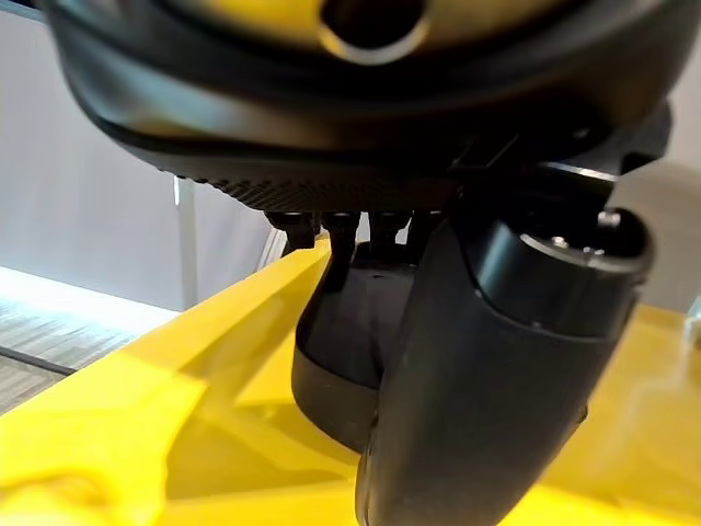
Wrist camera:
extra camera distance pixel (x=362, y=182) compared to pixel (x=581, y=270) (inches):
0.9
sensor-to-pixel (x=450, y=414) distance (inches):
2.5
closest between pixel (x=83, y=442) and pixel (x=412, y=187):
pixel (x=412, y=187)
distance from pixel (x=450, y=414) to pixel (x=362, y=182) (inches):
1.9
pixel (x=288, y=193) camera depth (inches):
3.1
